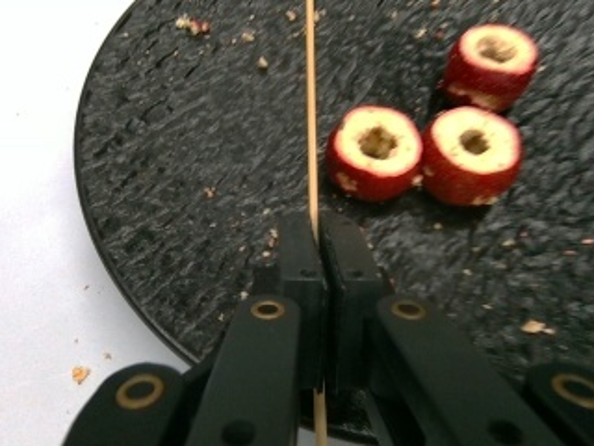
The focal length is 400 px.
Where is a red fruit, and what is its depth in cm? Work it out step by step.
Pixel: (372, 155)
Edge pixels: (373, 106), (373, 201)
Apparent size = 201 - 106 = 95 px
Actual size ~ 3.0 cm
Distance = focal length * actual size / apparent size = 400 * 3.0 / 95 = 12.6 cm
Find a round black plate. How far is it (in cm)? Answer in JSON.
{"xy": [192, 119], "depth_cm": 14.1}
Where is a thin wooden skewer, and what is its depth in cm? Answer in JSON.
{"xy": [312, 138], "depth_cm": 14.1}
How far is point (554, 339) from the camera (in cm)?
10.7
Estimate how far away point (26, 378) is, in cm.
11.8
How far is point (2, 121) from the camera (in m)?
0.158
